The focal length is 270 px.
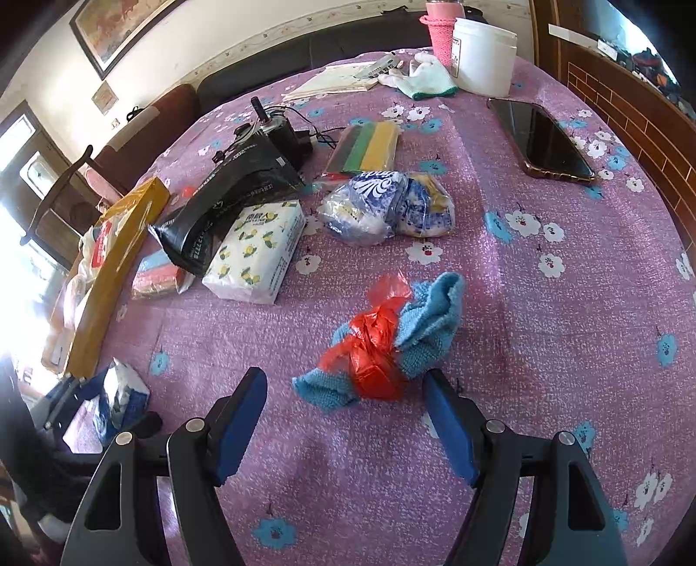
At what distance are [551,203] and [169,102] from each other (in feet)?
6.648

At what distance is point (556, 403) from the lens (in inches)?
3.64

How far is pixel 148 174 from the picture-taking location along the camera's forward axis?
1.532ft

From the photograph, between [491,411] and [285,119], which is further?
[285,119]

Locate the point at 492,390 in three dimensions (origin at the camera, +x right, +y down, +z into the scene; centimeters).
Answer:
(7.1, 4.3, 10.7)

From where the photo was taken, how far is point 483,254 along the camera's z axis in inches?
5.58

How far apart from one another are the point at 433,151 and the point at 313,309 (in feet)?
0.570

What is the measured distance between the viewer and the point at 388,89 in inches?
11.67

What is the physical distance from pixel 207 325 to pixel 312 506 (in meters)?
0.141

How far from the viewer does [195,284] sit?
0.670 ft

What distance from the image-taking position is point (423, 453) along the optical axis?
10.4 centimetres

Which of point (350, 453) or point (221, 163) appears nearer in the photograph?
point (350, 453)

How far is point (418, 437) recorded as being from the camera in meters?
0.108

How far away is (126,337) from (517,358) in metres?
0.327

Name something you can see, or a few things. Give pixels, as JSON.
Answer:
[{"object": "phone", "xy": [547, 139]}, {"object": "white tub", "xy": [482, 57]}]

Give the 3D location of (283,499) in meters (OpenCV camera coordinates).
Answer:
(-0.031, 0.103, 0.108)

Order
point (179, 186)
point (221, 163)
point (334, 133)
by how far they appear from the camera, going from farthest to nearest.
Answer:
point (179, 186) → point (334, 133) → point (221, 163)

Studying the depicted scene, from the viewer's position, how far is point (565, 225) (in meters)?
0.134
